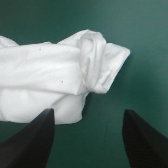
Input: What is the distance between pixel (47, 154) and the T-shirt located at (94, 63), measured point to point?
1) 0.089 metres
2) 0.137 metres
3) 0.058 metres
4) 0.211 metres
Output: 1) 0.089 metres
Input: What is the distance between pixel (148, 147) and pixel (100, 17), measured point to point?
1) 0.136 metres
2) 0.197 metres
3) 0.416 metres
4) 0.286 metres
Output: 2) 0.197 metres
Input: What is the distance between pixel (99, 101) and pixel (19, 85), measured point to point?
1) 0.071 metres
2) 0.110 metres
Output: 2) 0.110 metres
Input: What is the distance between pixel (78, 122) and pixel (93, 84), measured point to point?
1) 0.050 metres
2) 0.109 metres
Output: 2) 0.109 metres
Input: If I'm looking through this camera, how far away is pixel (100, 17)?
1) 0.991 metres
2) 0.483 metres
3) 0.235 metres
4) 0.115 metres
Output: 3) 0.235 metres
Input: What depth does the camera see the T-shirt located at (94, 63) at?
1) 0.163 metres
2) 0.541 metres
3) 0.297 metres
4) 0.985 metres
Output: 1) 0.163 metres
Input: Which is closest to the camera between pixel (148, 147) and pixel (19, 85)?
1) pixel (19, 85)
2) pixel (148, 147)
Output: 2) pixel (148, 147)
